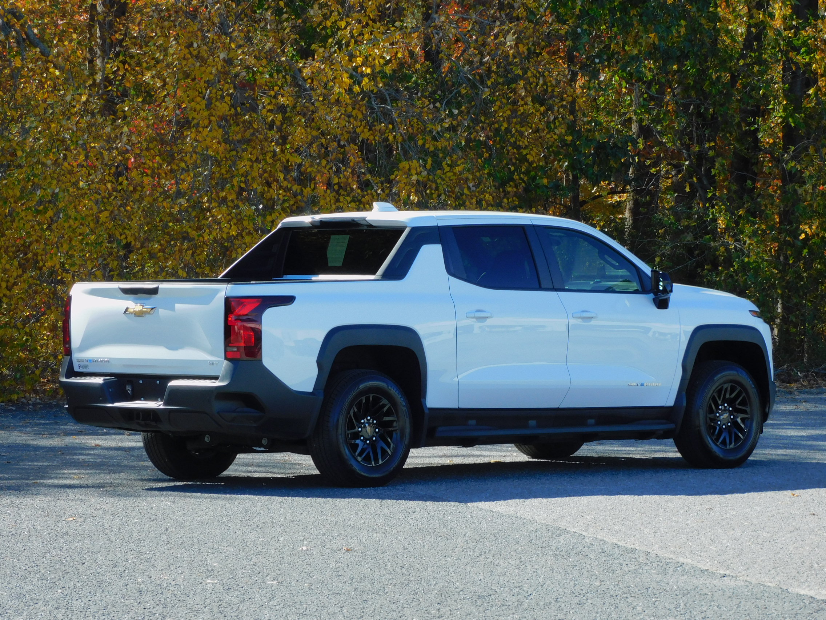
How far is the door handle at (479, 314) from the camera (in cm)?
2865.2
